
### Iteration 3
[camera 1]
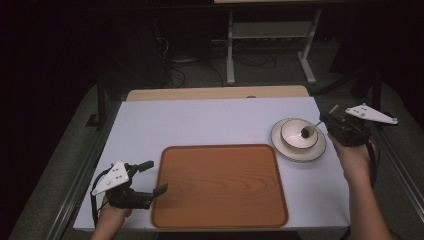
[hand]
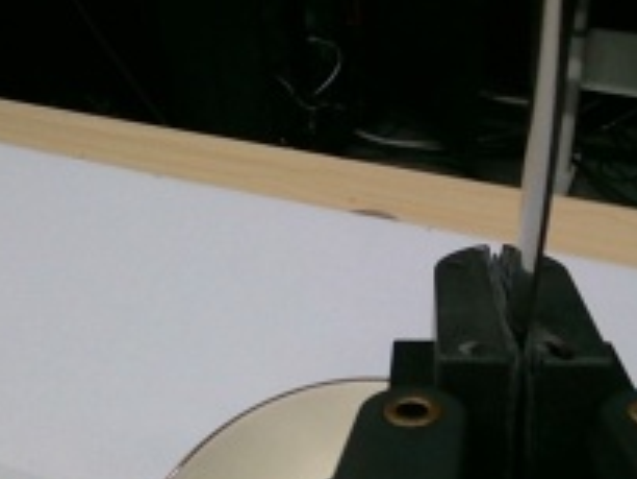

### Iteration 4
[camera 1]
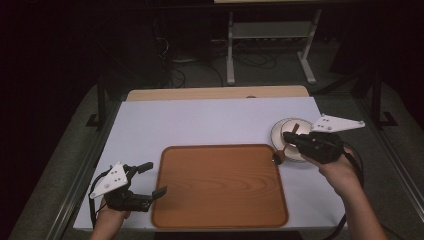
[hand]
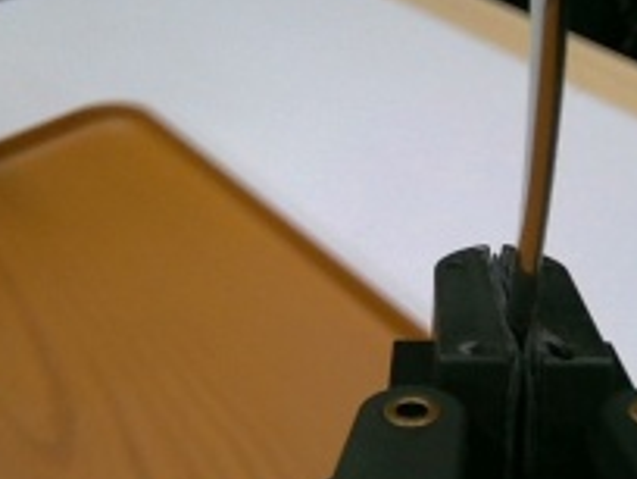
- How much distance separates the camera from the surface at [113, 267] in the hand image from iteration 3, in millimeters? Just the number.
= 412
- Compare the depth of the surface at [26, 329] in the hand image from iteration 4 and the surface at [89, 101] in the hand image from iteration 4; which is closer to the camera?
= surface at [26, 329] in the hand image from iteration 4
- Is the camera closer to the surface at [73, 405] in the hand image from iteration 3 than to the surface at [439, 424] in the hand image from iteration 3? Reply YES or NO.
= NO.
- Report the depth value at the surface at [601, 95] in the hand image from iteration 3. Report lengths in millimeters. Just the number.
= 1840
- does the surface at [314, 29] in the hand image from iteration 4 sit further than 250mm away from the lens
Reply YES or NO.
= YES.
